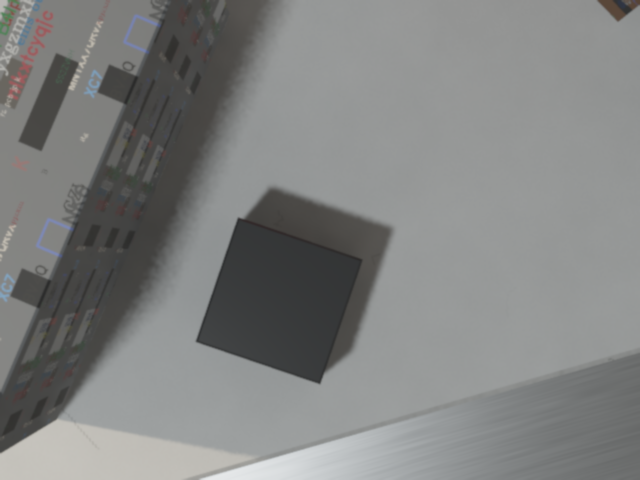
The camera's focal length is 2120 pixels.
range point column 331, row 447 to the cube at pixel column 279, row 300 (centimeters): 69.4
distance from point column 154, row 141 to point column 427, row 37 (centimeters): 12.8
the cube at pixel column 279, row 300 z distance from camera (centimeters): 72.3
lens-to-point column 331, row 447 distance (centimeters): 140.6
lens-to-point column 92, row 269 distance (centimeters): 66.8
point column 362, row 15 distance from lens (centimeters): 76.9
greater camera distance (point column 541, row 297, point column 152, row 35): point column 541, row 297
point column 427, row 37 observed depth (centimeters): 76.9
